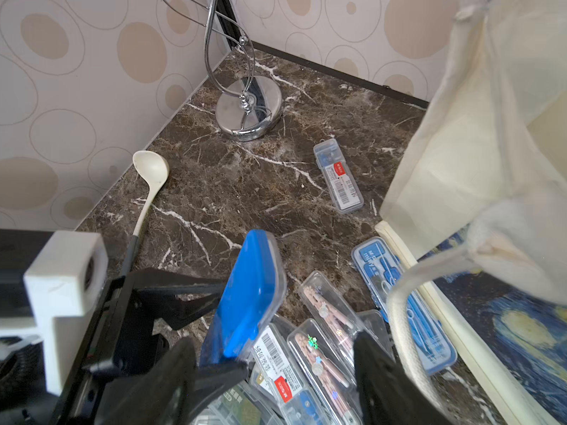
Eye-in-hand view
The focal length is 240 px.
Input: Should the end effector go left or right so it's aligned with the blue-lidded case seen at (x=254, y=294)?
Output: left
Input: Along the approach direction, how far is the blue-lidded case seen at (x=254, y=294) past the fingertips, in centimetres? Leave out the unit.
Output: 3.5
